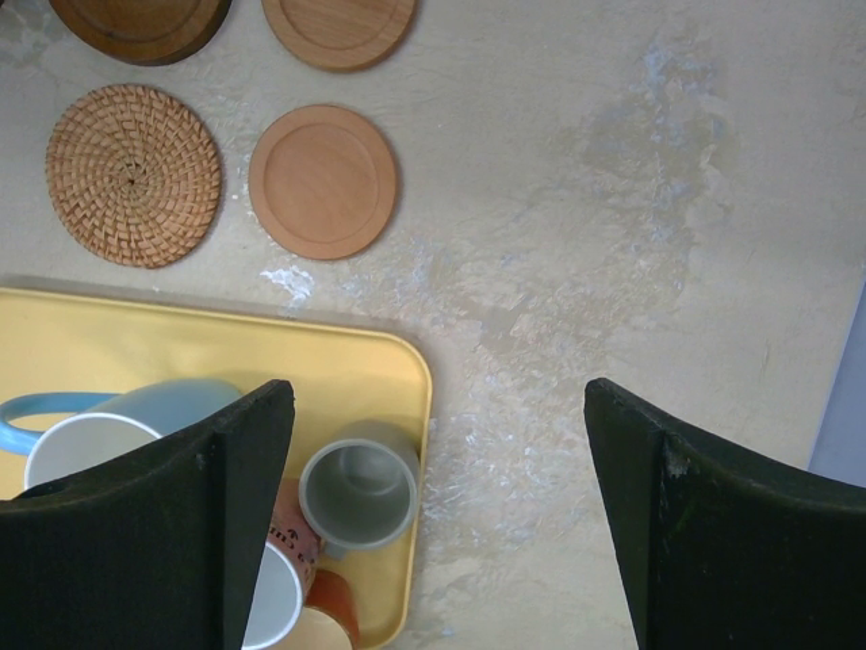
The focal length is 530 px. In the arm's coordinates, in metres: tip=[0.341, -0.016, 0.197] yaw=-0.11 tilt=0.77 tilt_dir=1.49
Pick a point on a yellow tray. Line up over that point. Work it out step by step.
Yellow tray: at (203, 333)
Where the gripper would land: (449, 319)
Error right in the picture ≈ -0.156 m
Error up in the picture ≈ -0.008 m
Picture right, in the arm's axes = (cos(yaw), sin(yaw)) = (cos(-0.11), sin(-0.11)) = (0.994, -0.110)
Picture up, in the arm's axes = (-sin(yaw), cos(yaw)) = (0.110, 0.994)
Move = error right × picture right + error up × picture up = -0.156 × (0.994, -0.110) + (-0.008) × (0.110, 0.994) = (-0.156, 0.009) m
New position = tip + move = (0.341, -0.016) + (-0.156, 0.009) = (0.185, -0.007) m
Length of the move = √((-0.156)² + 0.009²) = 0.156 m
Lined up before the move (within 0.02 m)? 0.156 ≥ 0.02, so no
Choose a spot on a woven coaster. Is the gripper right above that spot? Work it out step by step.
Woven coaster: at (133, 174)
Where the gripper would land: (449, 319)
Error right in the picture ≈ -0.192 m
Error up in the picture ≈ 0.089 m
Picture right, in the arm's axes = (cos(yaw), sin(yaw)) = (cos(-0.11), sin(-0.11)) = (0.994, -0.110)
Picture up, in the arm's axes = (-sin(yaw), cos(yaw)) = (0.110, 0.994)
Move = error right × picture right + error up × picture up = -0.192 × (0.994, -0.110) + 0.089 × (0.110, 0.994) = (-0.181, 0.110) m
New position = tip + move = (0.341, -0.016) + (-0.181, 0.110) = (0.160, 0.094) m
Length of the move = √((-0.181)² + 0.110²) = 0.212 m
Lined up (within 0.02 m)? 0.212 ≥ 0.02, so no
